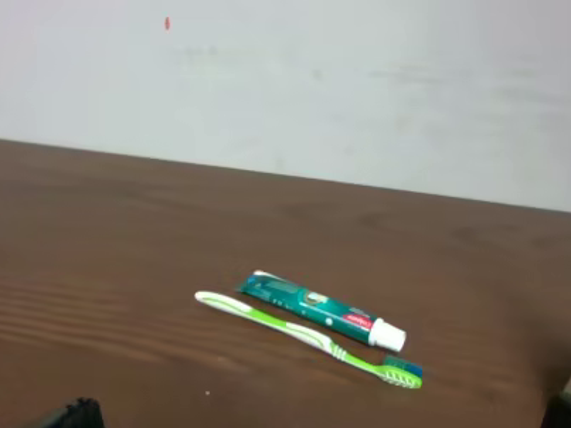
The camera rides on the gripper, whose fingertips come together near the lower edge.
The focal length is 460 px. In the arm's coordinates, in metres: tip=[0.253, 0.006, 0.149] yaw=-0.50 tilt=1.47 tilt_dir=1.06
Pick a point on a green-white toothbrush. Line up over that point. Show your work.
Green-white toothbrush: pixel (398, 373)
Spot straight below the gripper: below the picture
Offset right in the picture ~ 0.082 m
Offset up in the picture ~ 0.168 m
Picture right, in the arm's axes = (cos(yaw), sin(yaw)) = (cos(-0.50), sin(-0.50)) = (0.878, -0.479)
Picture up, in the arm's axes = (-sin(yaw), cos(yaw)) = (0.479, 0.878)
Move = offset right * picture right + offset up * picture up = 0.082 * (0.878, -0.479) + 0.168 * (0.479, 0.878) = (0.152, 0.108) m
Target = tip + move = (0.253, 0.006) + (0.152, 0.108) = (0.405, 0.114) m
Distance to move = sqrt(0.152**2 + 0.108**2) = 0.186 m
Already lined up (within 0.02 m)? 0.186 >= 0.02, so no
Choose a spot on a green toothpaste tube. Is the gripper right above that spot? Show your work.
Green toothpaste tube: pixel (332, 313)
Spot straight below the gripper: below the picture
Offset right in the picture ~ 0.034 m
Offset up in the picture ~ 0.216 m
Picture right, in the arm's axes = (cos(yaw), sin(yaw)) = (cos(-0.50), sin(-0.50)) = (0.878, -0.479)
Picture up, in the arm's axes = (-sin(yaw), cos(yaw)) = (0.479, 0.878)
Move = offset right * picture right + offset up * picture up = 0.034 * (0.878, -0.479) + 0.216 * (0.479, 0.878) = (0.133, 0.173) m
Target = tip + move = (0.253, 0.006) + (0.133, 0.173) = (0.386, 0.179) m
Distance to move = sqrt(0.133**2 + 0.173**2) = 0.218 m
Lined up (within 0.02 m)? 0.218 >= 0.02, so no
